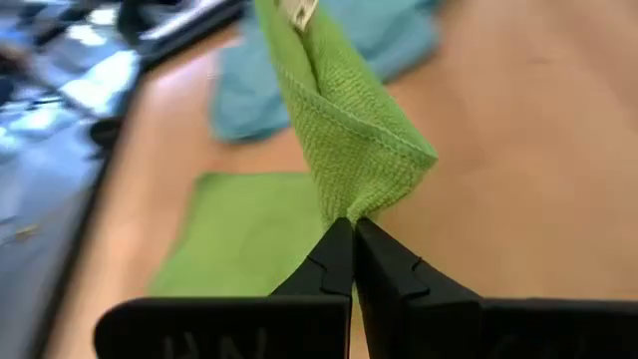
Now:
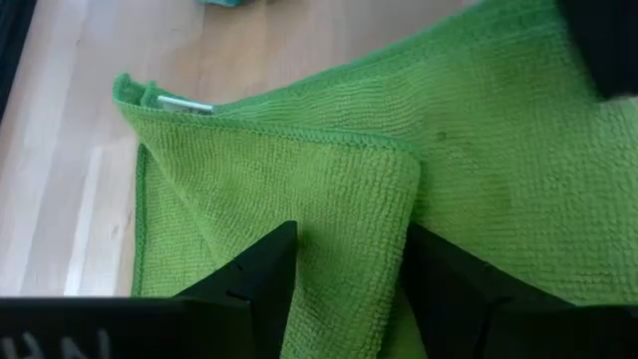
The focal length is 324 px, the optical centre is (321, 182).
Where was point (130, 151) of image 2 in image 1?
[182, 214]
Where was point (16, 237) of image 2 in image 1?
[112, 265]
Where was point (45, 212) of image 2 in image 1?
[131, 250]
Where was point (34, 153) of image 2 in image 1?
[123, 220]
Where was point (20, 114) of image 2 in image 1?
[112, 199]
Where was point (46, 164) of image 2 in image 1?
[131, 225]
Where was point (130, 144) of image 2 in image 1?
[182, 211]
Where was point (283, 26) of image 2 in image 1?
[258, 157]
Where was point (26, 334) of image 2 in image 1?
on the gripper
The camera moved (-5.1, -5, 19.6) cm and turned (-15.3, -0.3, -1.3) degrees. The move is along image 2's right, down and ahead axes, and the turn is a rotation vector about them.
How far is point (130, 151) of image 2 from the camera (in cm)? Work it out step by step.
In image 1: (182, 214)
Lens distortion: small
With the camera's turn undone = (182, 214) rotated by (15.3, 0.3, 1.3) degrees = (183, 124)
Disparity in x = 183 − 130 = 53 px
Pixels from centre = 183 − 321 = -138 px
Depth = (focal length × move right − pixels from centre × move ahead) ÷ disparity = (324 × (-5.1) − (-138) × 19.6) ÷ 53 = (-1652.4 − (-2704.8)) ÷ 53 = 1052.4 ÷ 53 = 19.9 cm
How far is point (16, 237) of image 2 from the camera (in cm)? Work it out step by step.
In image 1: (112, 265)
Lens distortion: small
With the camera's turn undone = (112, 265) rotated by (15.3, 0.3, 1.3) degrees = (120, 172)
Disparity in x = 120 − 16 = 104 px
Pixels from centre = 120 − 321 = -201 px
Depth = (focal length × move right − pixels from centre × move ahead) ÷ disparity = (324 × (-5.1) − (-201) × 19.6) ÷ 104 = (-1652.4 − (-3939.6)) ÷ 104 = 2287.2 ÷ 104 = 22.0 cm
